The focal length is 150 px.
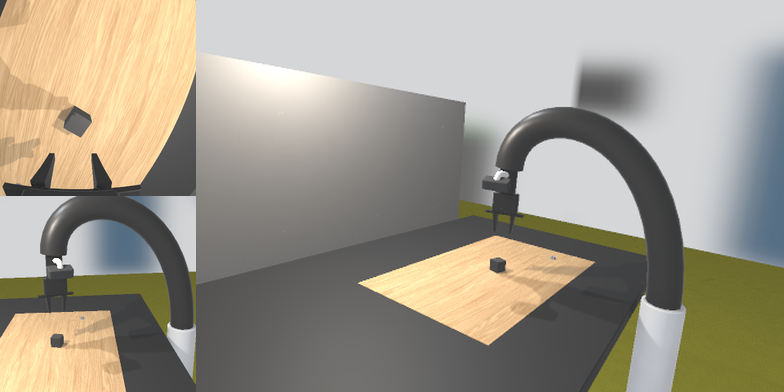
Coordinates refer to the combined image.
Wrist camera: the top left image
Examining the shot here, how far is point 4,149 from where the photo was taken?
0.780 feet

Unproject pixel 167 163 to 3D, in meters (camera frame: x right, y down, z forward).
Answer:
(0.159, 0.147, 0.297)

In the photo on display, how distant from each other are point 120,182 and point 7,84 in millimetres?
292

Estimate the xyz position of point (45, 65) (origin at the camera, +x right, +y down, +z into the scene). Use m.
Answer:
(-0.078, -0.050, 0.215)

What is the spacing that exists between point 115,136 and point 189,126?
0.168 m

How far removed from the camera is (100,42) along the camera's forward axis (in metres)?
0.219

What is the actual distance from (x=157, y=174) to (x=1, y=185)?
360mm

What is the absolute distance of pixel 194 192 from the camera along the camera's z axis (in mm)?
419

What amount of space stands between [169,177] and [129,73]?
0.277 metres

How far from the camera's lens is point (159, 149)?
281mm

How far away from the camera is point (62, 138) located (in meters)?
0.247

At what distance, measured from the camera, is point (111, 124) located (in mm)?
252

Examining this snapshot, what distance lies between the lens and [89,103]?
0.782 feet

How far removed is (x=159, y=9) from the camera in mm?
217
